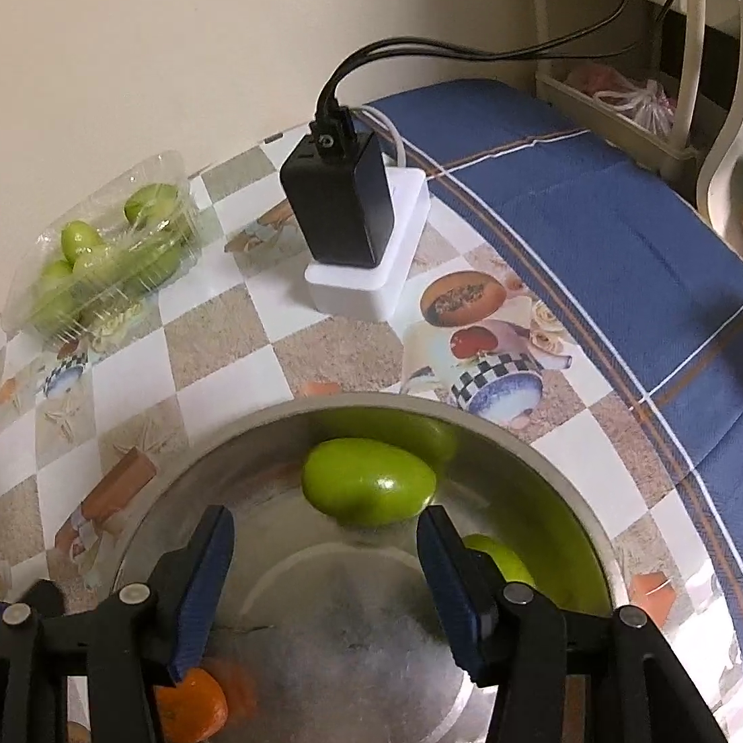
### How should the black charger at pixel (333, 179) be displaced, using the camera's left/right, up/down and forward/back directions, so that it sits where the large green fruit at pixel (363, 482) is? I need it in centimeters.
Right 1.2 centimetres / down 13.0 centimetres / forward 0.4 centimetres

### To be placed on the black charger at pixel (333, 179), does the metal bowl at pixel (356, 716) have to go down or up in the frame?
Up

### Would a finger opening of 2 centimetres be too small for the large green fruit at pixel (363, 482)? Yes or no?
Yes

